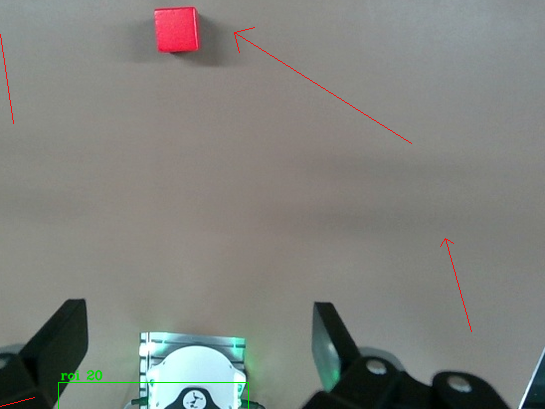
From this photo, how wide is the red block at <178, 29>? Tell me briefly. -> Somewhere near 0.056 metres.
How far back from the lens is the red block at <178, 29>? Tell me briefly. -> The red block at <178, 29> sits about 0.484 metres away.
